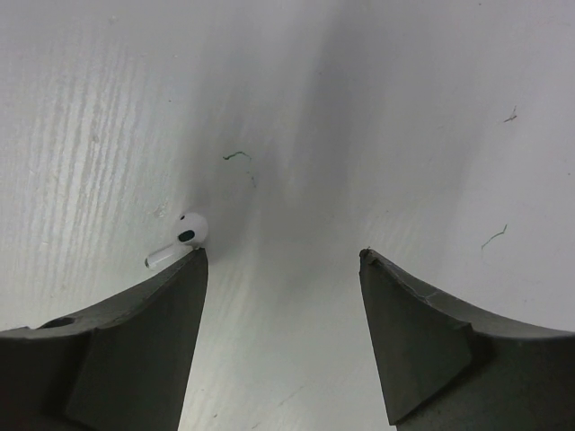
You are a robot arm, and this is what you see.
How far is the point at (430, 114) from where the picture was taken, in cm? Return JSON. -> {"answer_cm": 15.0}
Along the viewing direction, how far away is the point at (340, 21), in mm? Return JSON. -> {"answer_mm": 131}
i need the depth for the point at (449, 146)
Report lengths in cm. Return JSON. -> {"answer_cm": 15.6}
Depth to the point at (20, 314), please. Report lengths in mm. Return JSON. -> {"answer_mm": 146}
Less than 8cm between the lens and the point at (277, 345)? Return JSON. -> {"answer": false}
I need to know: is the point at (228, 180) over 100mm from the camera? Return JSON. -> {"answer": true}
